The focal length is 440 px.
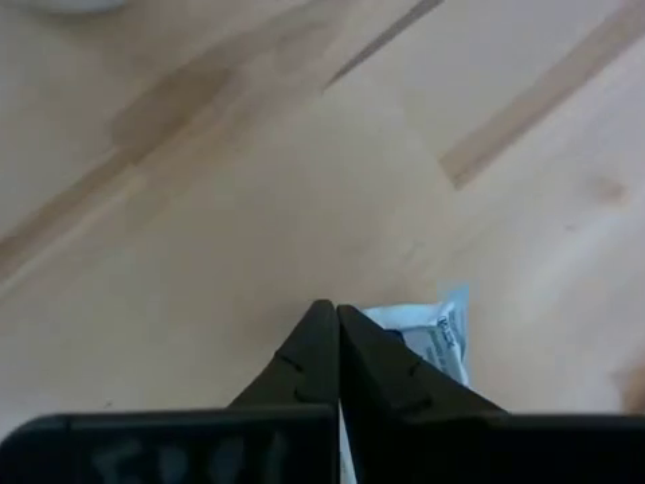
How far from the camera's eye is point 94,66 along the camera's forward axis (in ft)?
0.304

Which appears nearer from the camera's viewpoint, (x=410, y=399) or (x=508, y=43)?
(x=410, y=399)

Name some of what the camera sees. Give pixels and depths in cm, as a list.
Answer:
- small white packet [425,335]: 12.5 cm

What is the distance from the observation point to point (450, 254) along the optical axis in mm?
127

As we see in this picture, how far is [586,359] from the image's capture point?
0.149 metres

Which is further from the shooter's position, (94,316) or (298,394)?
(94,316)

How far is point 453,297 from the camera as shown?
0.130 meters

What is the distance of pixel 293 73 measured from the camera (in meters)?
0.106

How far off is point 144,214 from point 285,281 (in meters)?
0.038

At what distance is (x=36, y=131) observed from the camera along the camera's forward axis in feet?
0.297

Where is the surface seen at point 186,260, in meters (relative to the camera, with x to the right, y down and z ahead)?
(-0.033, 0.004, 0.104)

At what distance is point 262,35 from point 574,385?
0.478ft

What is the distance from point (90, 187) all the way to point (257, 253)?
0.041 m

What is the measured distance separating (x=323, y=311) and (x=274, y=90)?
0.054 m

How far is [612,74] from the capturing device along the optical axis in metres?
0.136

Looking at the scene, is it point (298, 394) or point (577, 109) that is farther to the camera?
point (577, 109)

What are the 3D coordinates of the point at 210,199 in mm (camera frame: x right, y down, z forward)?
(-27, -10, 104)

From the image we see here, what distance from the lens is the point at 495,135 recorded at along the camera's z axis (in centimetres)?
12.6
